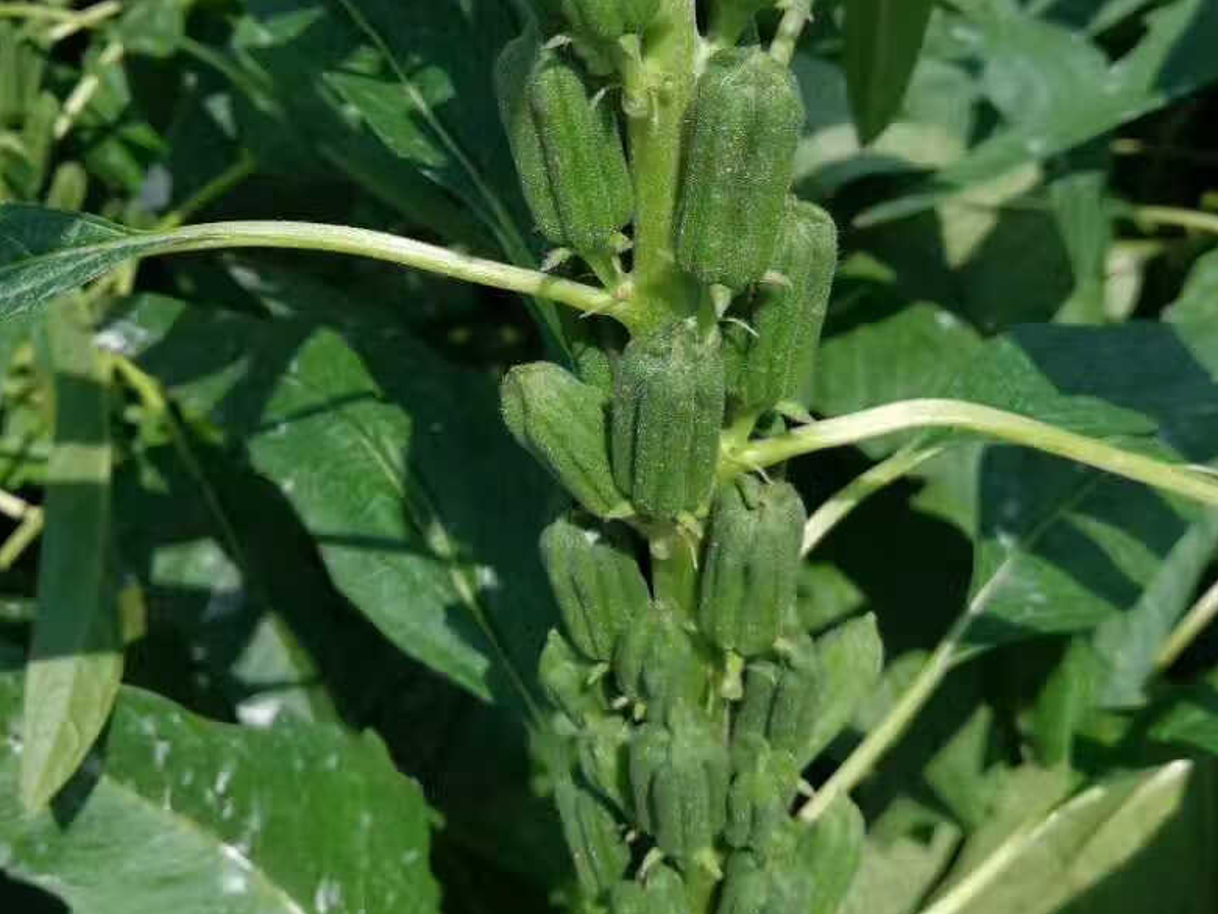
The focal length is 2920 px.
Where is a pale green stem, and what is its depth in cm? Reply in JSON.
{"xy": [389, 253], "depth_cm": 27.6}
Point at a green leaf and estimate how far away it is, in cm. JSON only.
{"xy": [74, 573], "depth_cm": 34.4}
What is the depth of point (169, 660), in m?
0.41
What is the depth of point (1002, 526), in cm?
36.3
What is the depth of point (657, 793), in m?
0.29
